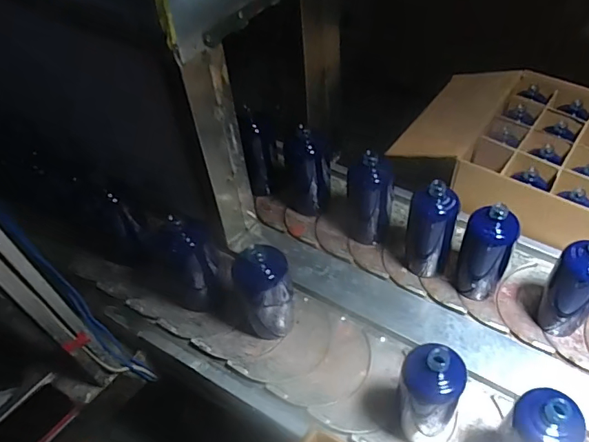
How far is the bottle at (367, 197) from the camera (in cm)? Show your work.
Edges: (369, 150), (369, 245)
Real size ≈ 17.4 cm
Apparent size = 245 - 150 = 95 px
Focal length ≈ 480 px
Depth = focal length × real size / apparent size = 480 × 17.4 / 95 = 87.9 cm
